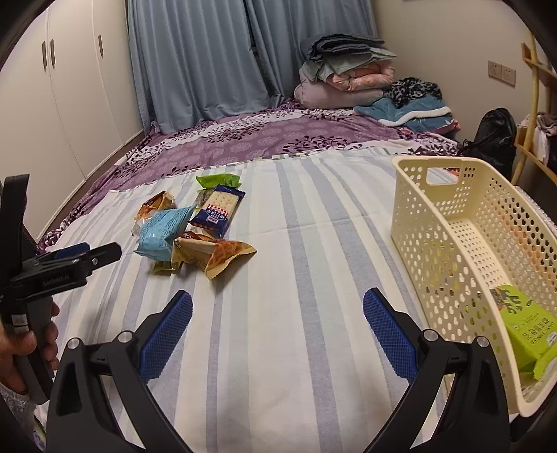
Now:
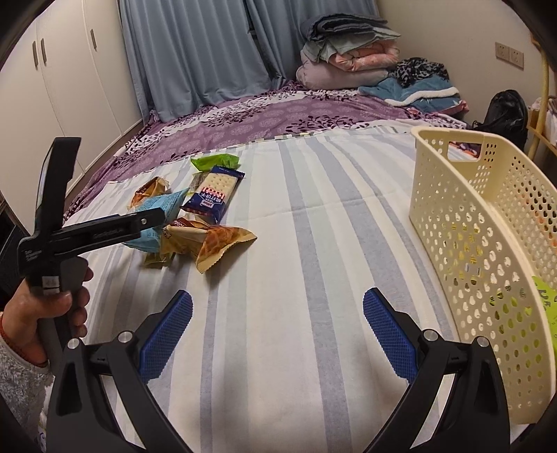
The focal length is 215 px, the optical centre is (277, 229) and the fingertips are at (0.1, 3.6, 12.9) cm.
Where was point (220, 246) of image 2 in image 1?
[225, 257]
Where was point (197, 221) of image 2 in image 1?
[204, 235]
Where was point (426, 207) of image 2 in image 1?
[404, 227]
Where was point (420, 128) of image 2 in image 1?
[401, 158]
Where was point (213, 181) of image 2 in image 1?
[217, 199]
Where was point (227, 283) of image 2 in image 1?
[231, 289]
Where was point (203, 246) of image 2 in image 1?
[212, 256]
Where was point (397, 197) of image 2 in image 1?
[381, 218]
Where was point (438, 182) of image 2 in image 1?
[412, 206]
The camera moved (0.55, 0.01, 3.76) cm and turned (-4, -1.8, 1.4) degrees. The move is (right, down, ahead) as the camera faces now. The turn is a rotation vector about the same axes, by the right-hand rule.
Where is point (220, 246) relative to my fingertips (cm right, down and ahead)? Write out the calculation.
Match in image 1: (225, 257)
Lens distortion: small
Corrected for the turn = (225, 257) rotated by (4, 1.8, -1.4) degrees = (233, 243)
Parallax in x = 233 - 220 = 13 px
Pixels from centre = 233 - 277 = -44 px
Depth = (focal length * move right - pixels from centre * move ahead) / parallax = (215 * 0.55 - (-44) * 3.76) / 13 = (118.25 - (-165.44)) / 13 = 283.69 / 13 = 21.8 cm
Right of the camera: about -6.0 cm
Down from the camera: about 1.8 cm
Offset = (right, down, depth) - fingertips = (-6.0, 1.8, 21.8) - (0.1, 3.6, 12.9) = (-6.1, -1.8, 8.9) cm
Is that point where the fingertips would close? no
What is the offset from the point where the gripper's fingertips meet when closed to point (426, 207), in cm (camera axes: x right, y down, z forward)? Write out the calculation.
Match in image 1: (404, 227)
Lens distortion: too large to triangulate
Estimated depth: about 17.2 cm
Right of the camera: about 14.5 cm
Down from the camera: about -2.1 cm
Offset = (right, down, depth) - fingertips = (14.5, -2.1, 17.2) - (0.1, 3.6, 12.9) = (14.4, -5.7, 4.3) cm
Is that point where the fingertips would close? no
